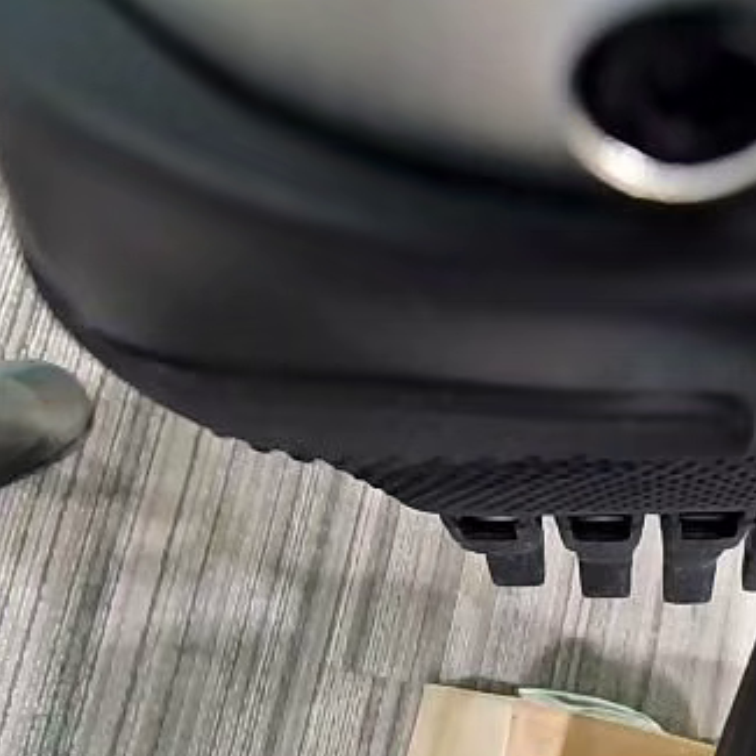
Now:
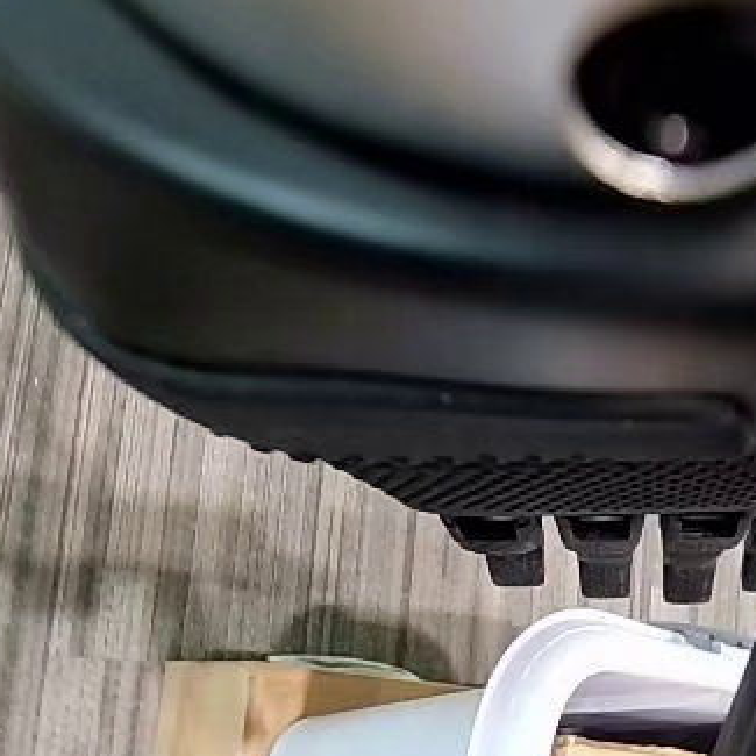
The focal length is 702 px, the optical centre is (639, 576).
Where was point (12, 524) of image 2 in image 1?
[310, 535]
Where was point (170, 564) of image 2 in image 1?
[441, 584]
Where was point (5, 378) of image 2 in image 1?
hidden
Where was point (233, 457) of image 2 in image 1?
hidden
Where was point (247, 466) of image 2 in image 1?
hidden
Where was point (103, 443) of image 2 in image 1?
hidden
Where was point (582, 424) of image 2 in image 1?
on the gripper
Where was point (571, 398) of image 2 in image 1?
on the gripper
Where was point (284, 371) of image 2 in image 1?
on the gripper
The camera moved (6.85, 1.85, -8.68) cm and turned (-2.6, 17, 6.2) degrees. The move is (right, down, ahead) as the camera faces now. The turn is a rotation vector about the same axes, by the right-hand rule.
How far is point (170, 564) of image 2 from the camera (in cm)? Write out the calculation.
In image 1: (441, 584)
Lens distortion: small
Corrected for the turn = (441, 584) rotated by (2.6, -17, -6.2) degrees = (189, 588)
Disparity in y = 588 − 564 = 24 px
Pixels from centre = 588 − 576 = 12 px
Depth = (focal length × move down − pixels from centre × move ahead) ÷ disparity = (702 × 1.85 − 12 × (-8.68)) ÷ 24 = (1298.7 − (-104.16)) ÷ 24 = 1402.86 ÷ 24 = 58.5 cm
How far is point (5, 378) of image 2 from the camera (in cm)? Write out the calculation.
In image 1: hidden, so can't triangulate
Estimated depth ≈ 50.0 cm
